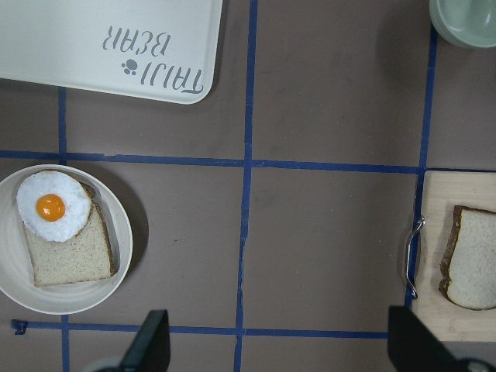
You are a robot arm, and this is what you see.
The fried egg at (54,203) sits 45 centimeters from the camera.
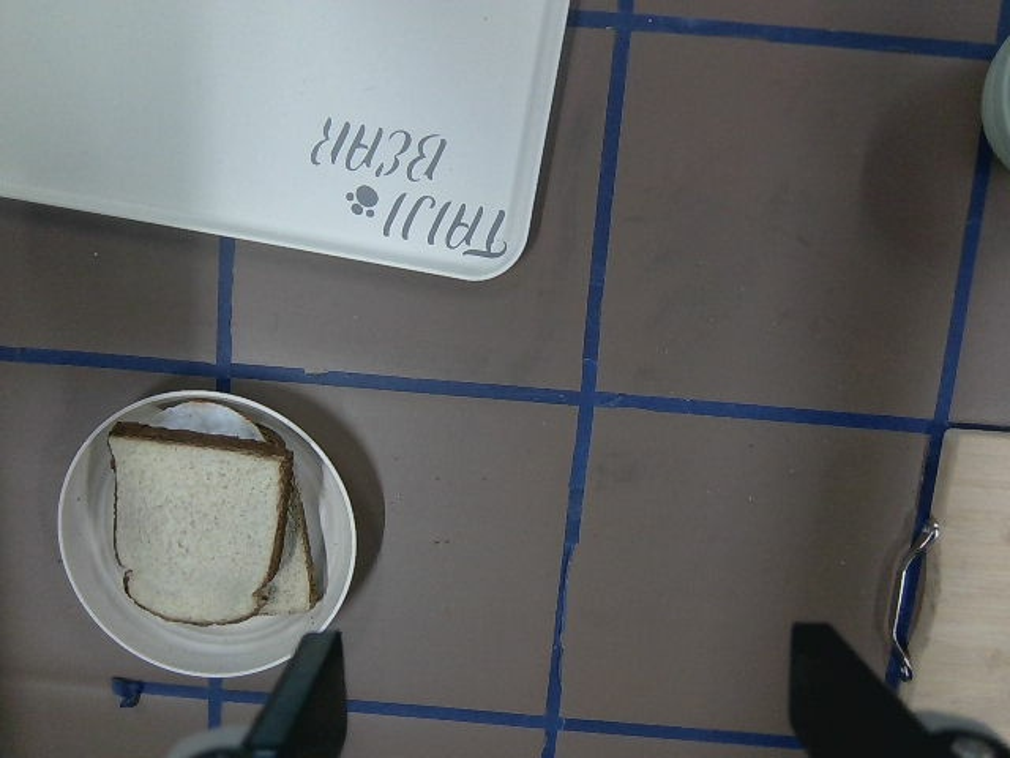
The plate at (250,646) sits 51 centimeters from the camera.
